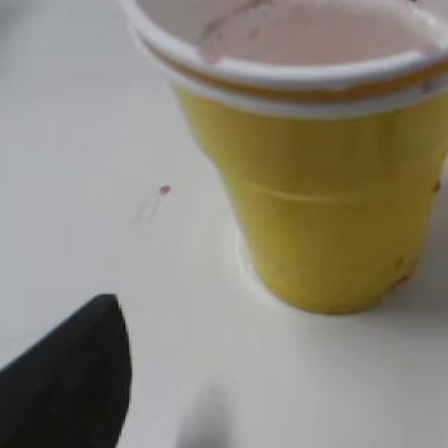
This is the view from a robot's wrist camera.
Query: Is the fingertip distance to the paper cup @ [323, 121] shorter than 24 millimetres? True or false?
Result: False.
